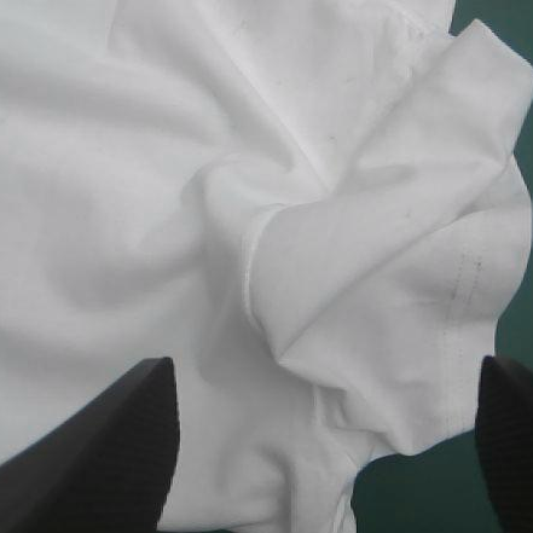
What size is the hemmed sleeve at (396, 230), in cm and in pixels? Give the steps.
Real size: about 16.6 cm
Opposite edges: (330, 427), (466, 29)
Size in pixels = sqrt((466 - 330)^2 + (427 - 29)^2) = 421 px
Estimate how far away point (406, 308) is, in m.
0.22
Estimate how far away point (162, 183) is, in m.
0.26
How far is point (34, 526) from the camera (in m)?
0.07
